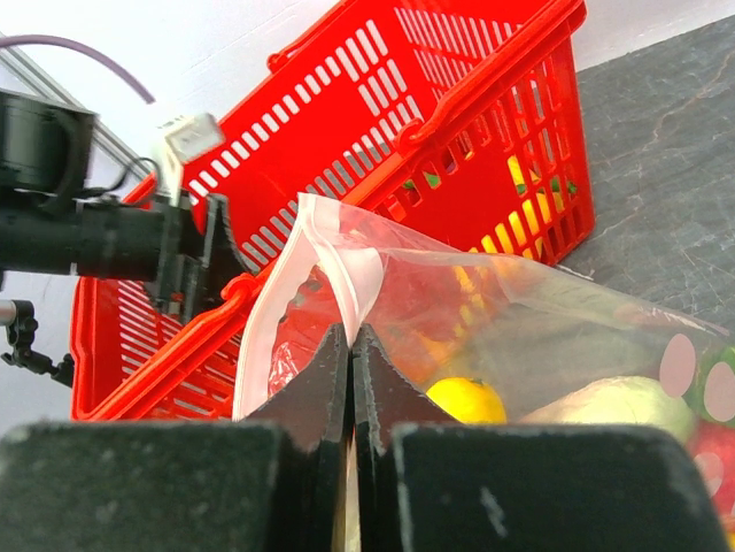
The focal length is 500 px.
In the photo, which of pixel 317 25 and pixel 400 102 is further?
pixel 400 102

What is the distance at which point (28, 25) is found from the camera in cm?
79.0

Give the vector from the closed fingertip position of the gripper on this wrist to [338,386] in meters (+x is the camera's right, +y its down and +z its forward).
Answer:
(-0.001, 0.004, -0.054)

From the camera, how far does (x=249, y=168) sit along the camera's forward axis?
576 millimetres

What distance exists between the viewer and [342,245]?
5.99 inches

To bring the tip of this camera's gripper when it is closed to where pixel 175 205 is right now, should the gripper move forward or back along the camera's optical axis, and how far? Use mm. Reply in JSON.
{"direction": "forward", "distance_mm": 216}

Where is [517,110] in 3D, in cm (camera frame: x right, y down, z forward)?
(10.5, -11.5, 34.9)

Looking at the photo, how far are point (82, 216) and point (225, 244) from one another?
0.324ft

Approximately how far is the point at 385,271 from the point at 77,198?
0.282 metres

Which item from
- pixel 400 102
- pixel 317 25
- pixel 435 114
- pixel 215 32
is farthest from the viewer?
pixel 215 32

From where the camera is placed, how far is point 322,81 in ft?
1.895

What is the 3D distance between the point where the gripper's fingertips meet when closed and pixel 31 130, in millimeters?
278

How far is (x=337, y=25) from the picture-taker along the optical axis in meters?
0.542

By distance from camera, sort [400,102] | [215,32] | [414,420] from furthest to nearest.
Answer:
[215,32] > [400,102] > [414,420]

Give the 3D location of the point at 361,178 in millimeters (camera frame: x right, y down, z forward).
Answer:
(-8, -123, 633)

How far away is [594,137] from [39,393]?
2.939ft

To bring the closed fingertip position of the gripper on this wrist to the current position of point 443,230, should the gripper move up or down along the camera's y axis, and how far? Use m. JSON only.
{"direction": "up", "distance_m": 0.051}

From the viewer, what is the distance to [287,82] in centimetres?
54.9

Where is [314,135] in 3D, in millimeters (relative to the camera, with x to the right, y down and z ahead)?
(-63, -166, 586)

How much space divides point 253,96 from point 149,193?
6.13 inches

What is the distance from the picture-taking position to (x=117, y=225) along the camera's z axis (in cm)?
35.1

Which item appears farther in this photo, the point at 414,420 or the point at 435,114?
the point at 435,114

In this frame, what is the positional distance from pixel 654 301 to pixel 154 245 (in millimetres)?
400

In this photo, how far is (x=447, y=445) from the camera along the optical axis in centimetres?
3.3

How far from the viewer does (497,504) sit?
0.031 metres

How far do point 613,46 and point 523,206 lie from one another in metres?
0.364

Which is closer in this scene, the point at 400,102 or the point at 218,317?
the point at 218,317
